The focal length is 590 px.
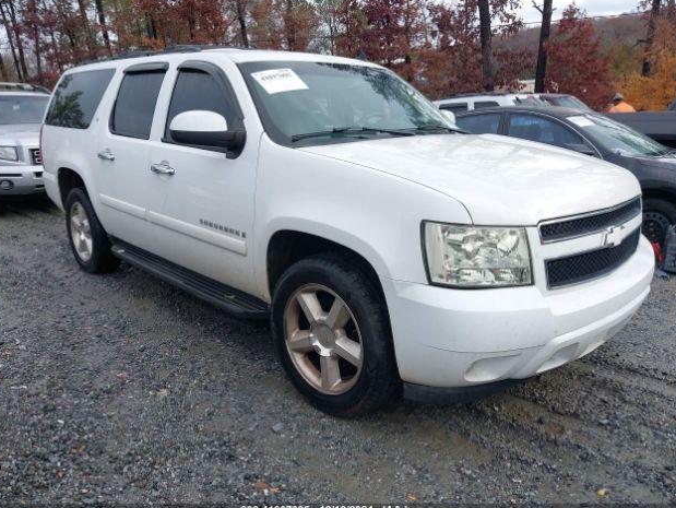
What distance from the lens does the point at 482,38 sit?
50.5 feet

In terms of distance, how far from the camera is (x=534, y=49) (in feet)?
54.7

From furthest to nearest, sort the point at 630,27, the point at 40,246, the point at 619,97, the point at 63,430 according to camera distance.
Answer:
the point at 630,27
the point at 619,97
the point at 40,246
the point at 63,430

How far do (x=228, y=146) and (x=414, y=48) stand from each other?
12.9 m

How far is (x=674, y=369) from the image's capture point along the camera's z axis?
3.52 metres

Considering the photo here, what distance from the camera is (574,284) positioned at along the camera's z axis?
260 cm

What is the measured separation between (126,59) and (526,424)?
400cm

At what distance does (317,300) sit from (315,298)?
0.02 meters

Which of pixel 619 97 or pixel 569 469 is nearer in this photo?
pixel 569 469

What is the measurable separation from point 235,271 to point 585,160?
2084mm

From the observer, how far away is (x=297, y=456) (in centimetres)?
277

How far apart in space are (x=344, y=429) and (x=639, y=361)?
6.45 feet

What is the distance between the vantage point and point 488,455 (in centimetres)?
275

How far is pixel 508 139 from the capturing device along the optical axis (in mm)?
3789

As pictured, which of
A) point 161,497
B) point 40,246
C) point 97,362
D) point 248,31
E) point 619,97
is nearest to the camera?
point 161,497

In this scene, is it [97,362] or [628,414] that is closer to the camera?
[628,414]

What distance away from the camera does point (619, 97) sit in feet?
40.1

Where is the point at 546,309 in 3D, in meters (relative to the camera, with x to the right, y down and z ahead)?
(0.86, 0.23, 2.42)

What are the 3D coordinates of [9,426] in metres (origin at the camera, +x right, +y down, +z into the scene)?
(-1.67, 0.88, 2.98)

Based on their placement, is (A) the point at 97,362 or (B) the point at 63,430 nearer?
(B) the point at 63,430

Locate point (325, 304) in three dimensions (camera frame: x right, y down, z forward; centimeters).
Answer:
(-6, 26, 305)

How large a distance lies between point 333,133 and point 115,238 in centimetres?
254

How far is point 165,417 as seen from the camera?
307 cm
